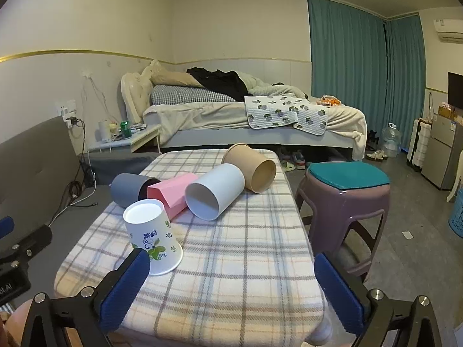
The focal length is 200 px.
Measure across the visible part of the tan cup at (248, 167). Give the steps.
Physical size ≈ 11.4 cm
Endpoints: (225, 153), (272, 182)
Size in the image = √((272 − 225)² + (182 − 153)²) = 55 px
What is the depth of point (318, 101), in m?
1.467
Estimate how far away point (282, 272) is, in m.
0.230
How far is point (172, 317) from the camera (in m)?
0.179
